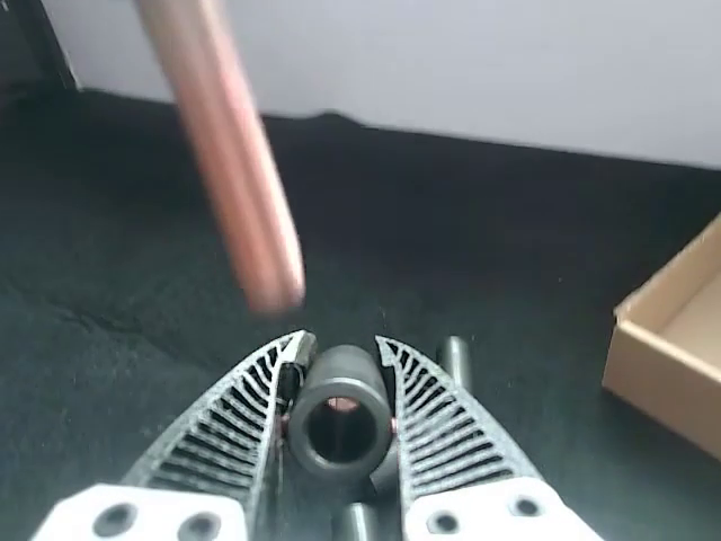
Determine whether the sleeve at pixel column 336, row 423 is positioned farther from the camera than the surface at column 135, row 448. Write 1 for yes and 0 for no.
0
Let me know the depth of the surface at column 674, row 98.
0.368 m
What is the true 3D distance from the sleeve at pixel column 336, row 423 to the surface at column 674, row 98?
0.377 m
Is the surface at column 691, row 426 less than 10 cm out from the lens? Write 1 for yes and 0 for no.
0
